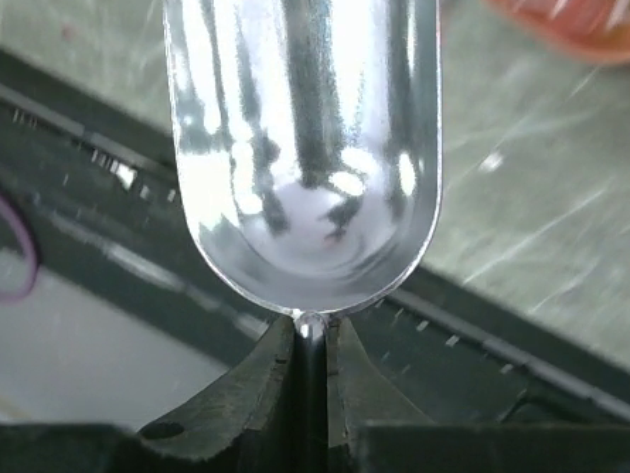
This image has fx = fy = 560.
[INFO] the spot at (567,7) vs the spot at (394,190) nearer: The spot at (394,190)
[INFO] depth offset the spot at (13,3) relative to the spot at (424,206): 23.7 centimetres
[INFO] the spot at (411,299)/the spot at (37,213) farther from lens: The spot at (37,213)
